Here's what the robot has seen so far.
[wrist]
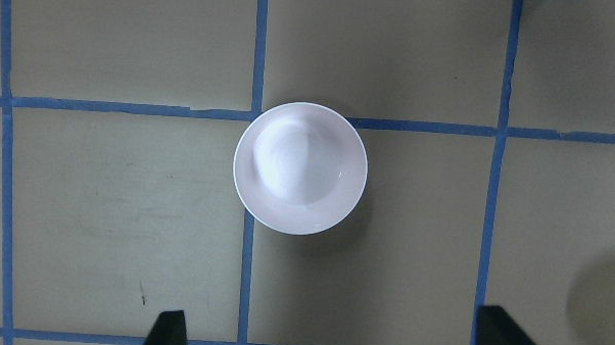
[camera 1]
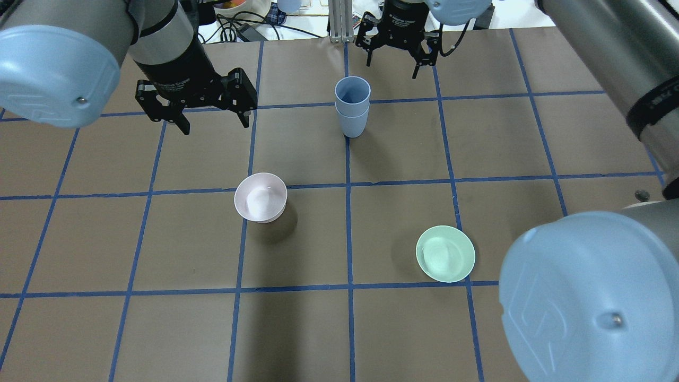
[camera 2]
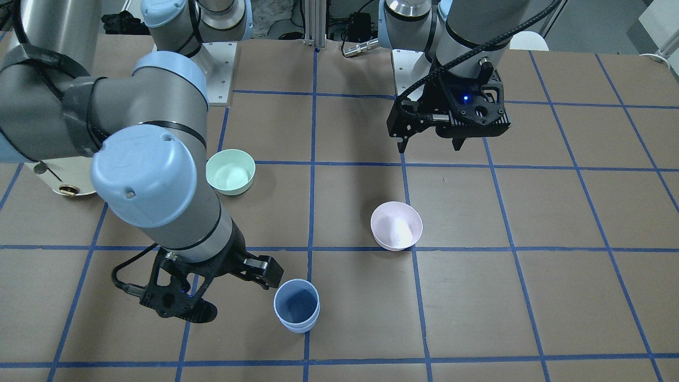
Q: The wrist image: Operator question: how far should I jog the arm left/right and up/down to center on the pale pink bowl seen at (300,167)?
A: 0.2 in to the left and 0.2 in up, then it's aligned.
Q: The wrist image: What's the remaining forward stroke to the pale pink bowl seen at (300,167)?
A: Something like 12.0 in.
